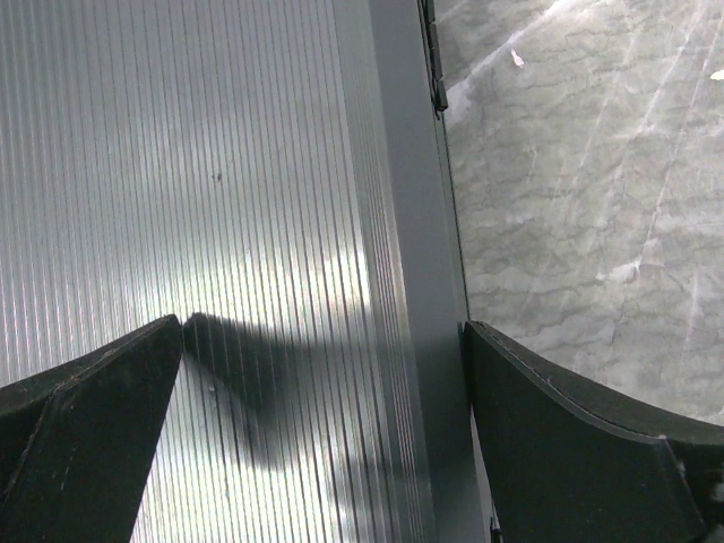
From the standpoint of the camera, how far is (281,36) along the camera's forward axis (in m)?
0.140

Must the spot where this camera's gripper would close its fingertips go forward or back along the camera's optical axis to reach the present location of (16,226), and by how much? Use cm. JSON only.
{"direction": "forward", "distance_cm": 2.1}

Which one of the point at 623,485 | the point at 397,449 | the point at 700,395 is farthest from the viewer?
the point at 700,395

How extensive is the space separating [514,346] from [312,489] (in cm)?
6.7

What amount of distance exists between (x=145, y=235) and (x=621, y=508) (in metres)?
0.141

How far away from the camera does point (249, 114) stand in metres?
0.143

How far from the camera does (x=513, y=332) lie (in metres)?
0.217

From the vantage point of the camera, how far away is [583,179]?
0.210 m

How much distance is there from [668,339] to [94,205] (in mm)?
222

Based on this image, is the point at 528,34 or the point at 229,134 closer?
the point at 229,134

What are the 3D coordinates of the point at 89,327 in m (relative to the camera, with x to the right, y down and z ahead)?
(-0.091, 0.019, 0.159)

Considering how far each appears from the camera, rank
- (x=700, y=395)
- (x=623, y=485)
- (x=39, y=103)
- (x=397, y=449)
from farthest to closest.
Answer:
1. (x=700, y=395)
2. (x=39, y=103)
3. (x=397, y=449)
4. (x=623, y=485)

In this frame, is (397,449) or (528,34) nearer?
(397,449)

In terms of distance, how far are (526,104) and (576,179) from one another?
39mm

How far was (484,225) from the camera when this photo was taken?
0.221m

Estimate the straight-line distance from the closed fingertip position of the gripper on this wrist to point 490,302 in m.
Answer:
0.099

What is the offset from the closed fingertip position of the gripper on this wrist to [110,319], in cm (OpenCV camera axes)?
(-6.9, -0.2, 0.8)

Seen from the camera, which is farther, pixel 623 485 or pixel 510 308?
pixel 510 308

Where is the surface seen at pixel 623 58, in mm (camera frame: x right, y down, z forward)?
(108, -88, 206)

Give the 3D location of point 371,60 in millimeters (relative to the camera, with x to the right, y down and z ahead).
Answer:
(2, -56, 131)

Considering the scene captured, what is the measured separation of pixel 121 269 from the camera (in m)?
0.155

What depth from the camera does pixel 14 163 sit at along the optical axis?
0.172 m

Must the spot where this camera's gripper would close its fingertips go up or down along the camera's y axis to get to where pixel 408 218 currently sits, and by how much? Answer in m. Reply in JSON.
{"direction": "up", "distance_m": 0.032}

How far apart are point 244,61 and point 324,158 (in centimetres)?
4.1

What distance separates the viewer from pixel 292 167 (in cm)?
13.8

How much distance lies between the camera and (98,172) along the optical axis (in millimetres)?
160

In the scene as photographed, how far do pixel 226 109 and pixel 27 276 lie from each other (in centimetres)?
9.6
